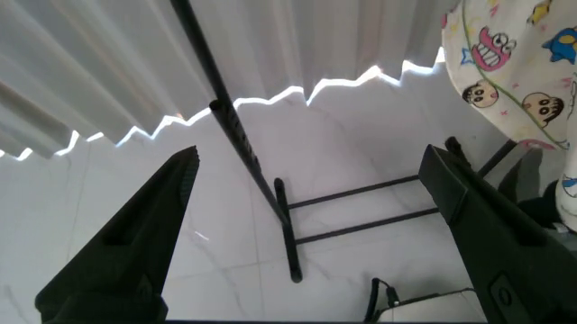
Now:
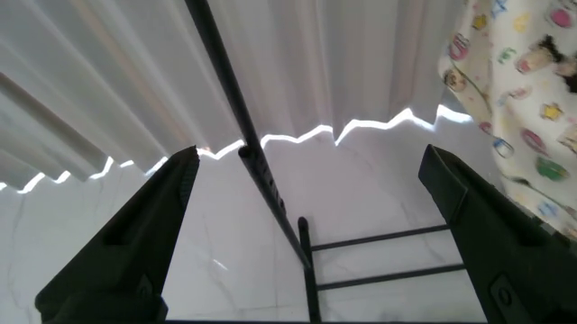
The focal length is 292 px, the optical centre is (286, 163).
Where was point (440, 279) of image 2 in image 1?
[407, 224]
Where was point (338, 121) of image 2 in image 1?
[308, 81]
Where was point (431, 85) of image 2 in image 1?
[396, 41]
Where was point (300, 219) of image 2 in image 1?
[276, 180]
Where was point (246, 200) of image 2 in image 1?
[222, 165]
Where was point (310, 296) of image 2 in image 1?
[289, 251]
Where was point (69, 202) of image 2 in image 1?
[37, 180]
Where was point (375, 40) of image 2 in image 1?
out of view
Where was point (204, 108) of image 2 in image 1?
[170, 74]
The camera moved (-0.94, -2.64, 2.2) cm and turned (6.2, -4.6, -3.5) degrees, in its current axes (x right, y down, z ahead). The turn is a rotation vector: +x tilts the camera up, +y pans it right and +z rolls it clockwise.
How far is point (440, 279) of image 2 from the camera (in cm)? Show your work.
In image 1: (407, 224)
Lens distortion: small
Without the rotation = (407, 224) rotated by (-6.2, 4.6, 3.5) degrees = (435, 270)
Disparity in y = 270 - 279 = -9 px, too small to triangulate
Depth: about 98.4 cm
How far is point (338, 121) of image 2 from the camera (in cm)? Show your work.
In image 1: (308, 81)
Lens distortion: small
Without the rotation = (308, 81) rotated by (-6.2, 4.6, 3.5) degrees = (335, 116)
Disparity in y = 116 - 121 = -5 px, too small to triangulate
Depth: about 131.4 cm
